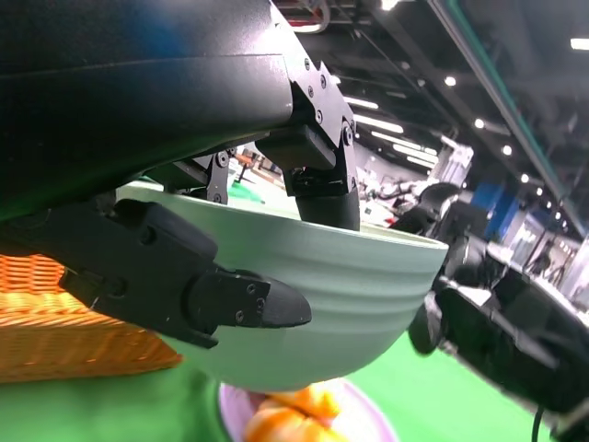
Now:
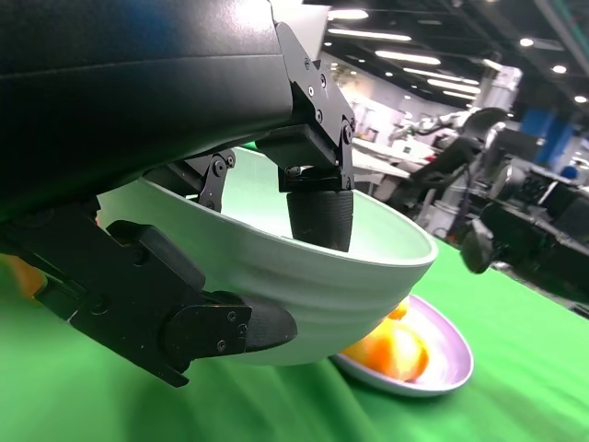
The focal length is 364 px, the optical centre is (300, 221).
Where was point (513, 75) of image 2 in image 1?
[467, 154]
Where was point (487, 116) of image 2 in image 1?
[442, 190]
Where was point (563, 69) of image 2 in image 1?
[510, 150]
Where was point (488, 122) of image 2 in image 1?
[443, 195]
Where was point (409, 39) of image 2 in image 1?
[378, 107]
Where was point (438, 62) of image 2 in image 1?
[402, 130]
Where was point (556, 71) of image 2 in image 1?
[504, 152]
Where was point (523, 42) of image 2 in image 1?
[476, 124]
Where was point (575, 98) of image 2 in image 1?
[520, 178]
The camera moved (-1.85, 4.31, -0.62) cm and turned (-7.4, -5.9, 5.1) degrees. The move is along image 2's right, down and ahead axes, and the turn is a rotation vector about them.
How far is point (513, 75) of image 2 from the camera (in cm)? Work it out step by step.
In image 1: (467, 154)
Lens distortion: small
Corrected for the turn = (467, 154) rotated by (7.4, 5.9, -5.1) degrees = (513, 81)
Shift in y = 81 − 75 = 6 px, too small to triangulate
Estimated depth ≈ 252.7 cm
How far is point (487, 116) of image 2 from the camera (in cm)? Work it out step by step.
In image 1: (442, 190)
Lens distortion: small
Corrected for the turn = (442, 190) rotated by (7.4, 5.9, -5.1) degrees = (485, 124)
Shift in y = 124 − 116 = 8 px, too small to triangulate
Estimated depth ≈ 198.6 cm
